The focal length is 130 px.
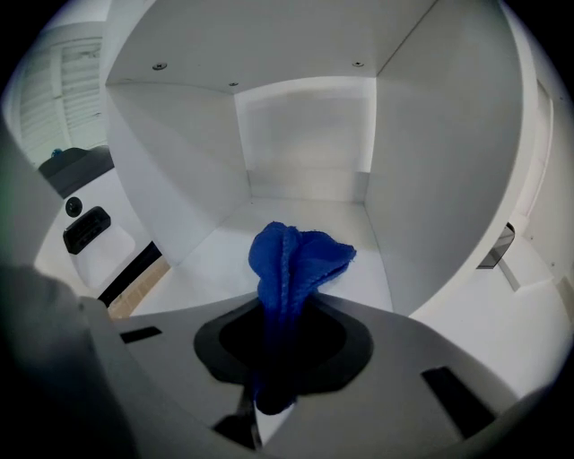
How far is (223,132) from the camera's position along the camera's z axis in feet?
0.661

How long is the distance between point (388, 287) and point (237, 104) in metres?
0.417

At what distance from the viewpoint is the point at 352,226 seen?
202mm

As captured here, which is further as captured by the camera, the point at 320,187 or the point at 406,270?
the point at 320,187

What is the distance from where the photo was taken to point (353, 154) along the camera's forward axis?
0.231 metres

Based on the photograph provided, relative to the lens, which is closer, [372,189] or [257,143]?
[372,189]

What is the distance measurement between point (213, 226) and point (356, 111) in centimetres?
33.5

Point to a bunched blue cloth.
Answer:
(291, 265)

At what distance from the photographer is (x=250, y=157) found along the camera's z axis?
0.296 metres

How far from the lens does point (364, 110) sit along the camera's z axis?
7.21 inches

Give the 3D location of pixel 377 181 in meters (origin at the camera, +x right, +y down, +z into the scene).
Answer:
(0.135, -0.069, 0.179)

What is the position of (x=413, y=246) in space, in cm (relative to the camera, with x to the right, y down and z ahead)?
(9.6, 1.6, 8.2)

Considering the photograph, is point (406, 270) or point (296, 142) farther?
point (296, 142)

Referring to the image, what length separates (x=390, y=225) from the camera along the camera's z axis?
0.127 meters

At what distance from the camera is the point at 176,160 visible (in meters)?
0.137

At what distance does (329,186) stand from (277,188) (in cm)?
11.3

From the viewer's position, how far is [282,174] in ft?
0.900

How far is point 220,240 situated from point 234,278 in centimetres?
7.9
